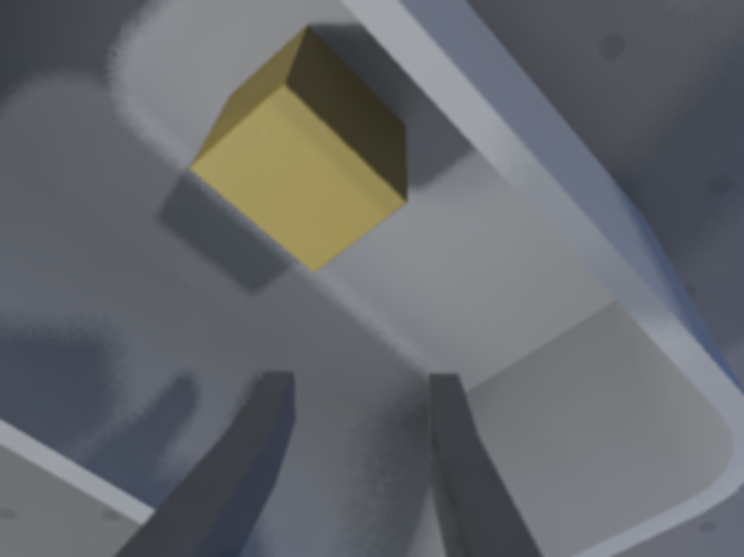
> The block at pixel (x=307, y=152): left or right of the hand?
Aligning the TCP with the block at pixel (x=307, y=152) requires a shift to the left.
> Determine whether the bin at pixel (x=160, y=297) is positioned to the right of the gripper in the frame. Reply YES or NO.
NO
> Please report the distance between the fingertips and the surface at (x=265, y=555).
The surface at (x=265, y=555) sits 10.9 cm from the gripper's fingertips.
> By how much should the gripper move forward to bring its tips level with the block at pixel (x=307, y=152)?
Moving straight along its axis, the tool tip reaches the level of the block at pixel (x=307, y=152) after 5.1 cm.
